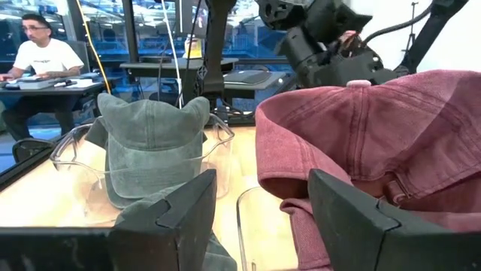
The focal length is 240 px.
[request] Should the hand be moved left or right to match up with the maroon hat?
A. left
B. right
[reply] B. right
[request] With 80 millimetres more along my pointing direction, would I still be short of the maroon hat?
A. No
B. Yes
[reply] B. Yes
